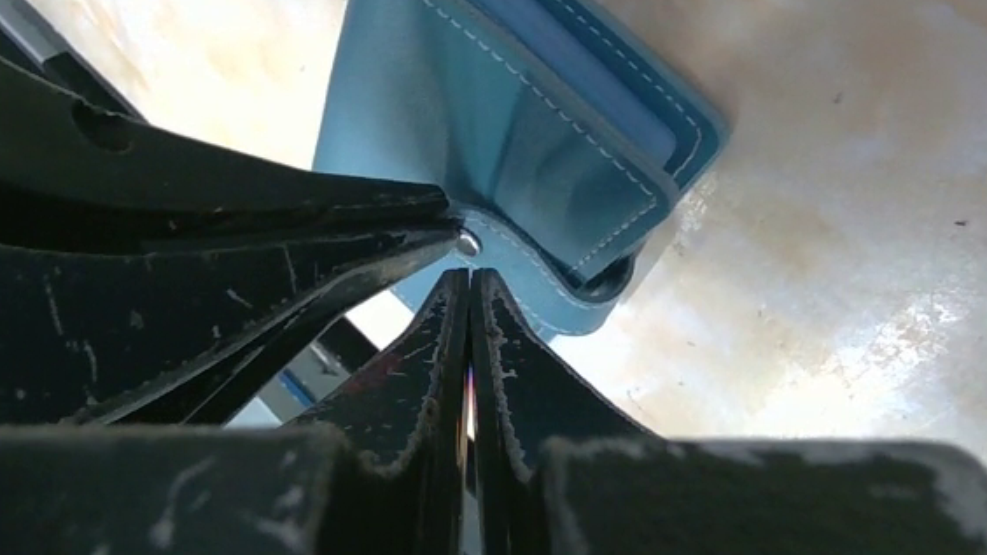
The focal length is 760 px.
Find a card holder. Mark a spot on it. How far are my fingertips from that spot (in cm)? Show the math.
Where the fingertips would meet: pixel (472, 283), depth ≈ 14.9 cm
Card holder: pixel (504, 98), depth ≈ 13.3 cm
Forward = object depth - fingertip depth = 13.3 - 14.9 = -1.6 cm
Right of the fingertips ≈ 0.6 cm
Down from the fingertips ≈ -3.4 cm
Total distance = √(forward² + right² + down²) = √((-1.6)² + 0.6² + (-3.4)²) = 3.8 cm
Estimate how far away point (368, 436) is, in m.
0.072
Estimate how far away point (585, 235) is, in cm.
14.1
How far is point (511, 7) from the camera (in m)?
0.133
